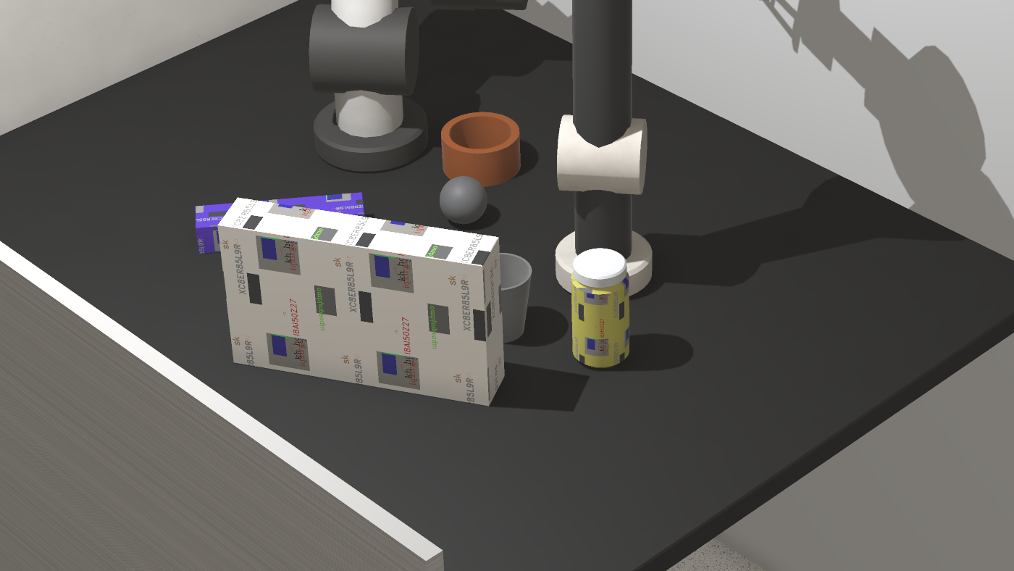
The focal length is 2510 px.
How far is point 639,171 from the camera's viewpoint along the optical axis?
9.011ft

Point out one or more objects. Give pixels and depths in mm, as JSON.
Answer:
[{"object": "jar", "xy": [600, 308], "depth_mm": 2686}]

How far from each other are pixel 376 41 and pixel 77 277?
45.3cm

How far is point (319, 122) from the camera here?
10.209 ft

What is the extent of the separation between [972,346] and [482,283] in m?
0.57

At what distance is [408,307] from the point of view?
264.6cm

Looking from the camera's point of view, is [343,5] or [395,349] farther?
[343,5]

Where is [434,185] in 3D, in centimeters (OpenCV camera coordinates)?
(-8.8, -12.2, 305.1)

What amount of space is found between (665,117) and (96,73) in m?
0.74

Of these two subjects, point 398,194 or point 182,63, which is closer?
point 398,194

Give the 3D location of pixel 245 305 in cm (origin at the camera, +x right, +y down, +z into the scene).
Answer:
(-28.3, 2.2, 271.5)

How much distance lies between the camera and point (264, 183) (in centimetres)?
306.6

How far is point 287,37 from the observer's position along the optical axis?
3.36 meters

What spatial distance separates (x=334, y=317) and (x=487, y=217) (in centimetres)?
36.4

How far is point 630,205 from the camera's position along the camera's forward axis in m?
2.81

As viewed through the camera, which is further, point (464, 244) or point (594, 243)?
point (594, 243)

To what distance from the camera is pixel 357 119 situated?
3068mm

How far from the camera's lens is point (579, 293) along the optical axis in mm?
2686
